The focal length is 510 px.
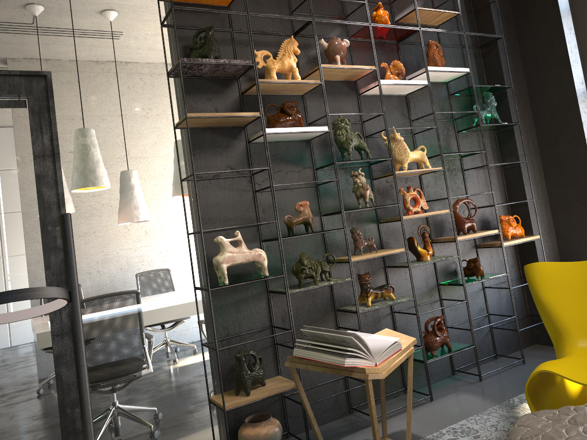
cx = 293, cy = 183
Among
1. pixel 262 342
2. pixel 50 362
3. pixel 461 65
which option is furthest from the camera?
pixel 461 65

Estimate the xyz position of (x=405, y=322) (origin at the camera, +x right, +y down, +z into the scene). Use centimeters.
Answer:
(85, 106, 385)

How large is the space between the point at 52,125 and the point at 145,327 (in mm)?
1297

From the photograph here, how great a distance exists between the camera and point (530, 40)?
4.62 meters

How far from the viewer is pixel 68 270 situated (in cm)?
94

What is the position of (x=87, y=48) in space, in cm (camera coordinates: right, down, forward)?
(-125, -82, 309)

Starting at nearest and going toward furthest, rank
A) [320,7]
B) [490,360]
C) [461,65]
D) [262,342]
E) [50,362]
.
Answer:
[50,362] → [262,342] → [320,7] → [490,360] → [461,65]

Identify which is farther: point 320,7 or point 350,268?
point 320,7

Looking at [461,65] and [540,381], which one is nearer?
[540,381]

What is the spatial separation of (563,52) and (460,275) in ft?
6.97

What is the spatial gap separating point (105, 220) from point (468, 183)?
2987mm

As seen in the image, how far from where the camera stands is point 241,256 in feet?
10.1

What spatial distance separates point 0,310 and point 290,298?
1701 millimetres

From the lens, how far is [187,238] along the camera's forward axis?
321 cm

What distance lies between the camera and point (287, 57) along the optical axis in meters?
3.48

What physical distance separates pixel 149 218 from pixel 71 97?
2.78 ft

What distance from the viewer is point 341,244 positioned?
12.1 ft

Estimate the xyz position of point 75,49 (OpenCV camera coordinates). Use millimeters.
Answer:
(-1310, -806, 3053)

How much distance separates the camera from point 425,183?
13.6 feet

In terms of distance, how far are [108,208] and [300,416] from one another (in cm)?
182

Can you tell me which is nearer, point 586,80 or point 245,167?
point 245,167

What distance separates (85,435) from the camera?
92cm

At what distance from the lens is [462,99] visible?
451 cm
